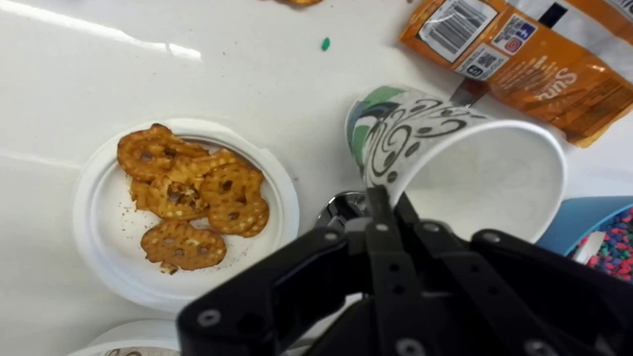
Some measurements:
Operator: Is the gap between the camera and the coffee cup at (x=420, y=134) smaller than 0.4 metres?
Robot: yes
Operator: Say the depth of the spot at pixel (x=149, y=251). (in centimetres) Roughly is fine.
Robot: Around 26 centimetres.
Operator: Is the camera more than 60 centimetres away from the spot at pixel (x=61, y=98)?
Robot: no
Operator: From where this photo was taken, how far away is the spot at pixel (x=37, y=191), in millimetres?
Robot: Roughly 248 millimetres from the viewpoint.
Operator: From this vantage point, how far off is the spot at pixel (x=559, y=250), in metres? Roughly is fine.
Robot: 0.28 metres, roughly.
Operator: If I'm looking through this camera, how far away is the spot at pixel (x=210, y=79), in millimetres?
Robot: Around 249 millimetres.
